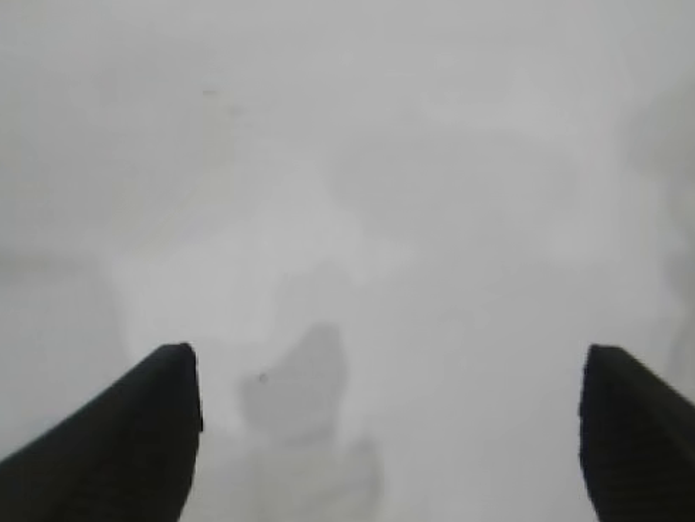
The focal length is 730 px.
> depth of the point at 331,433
9.9 inches
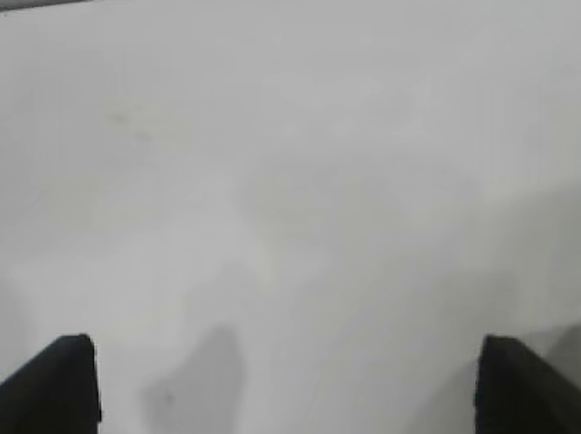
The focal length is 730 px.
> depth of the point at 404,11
12.7 inches
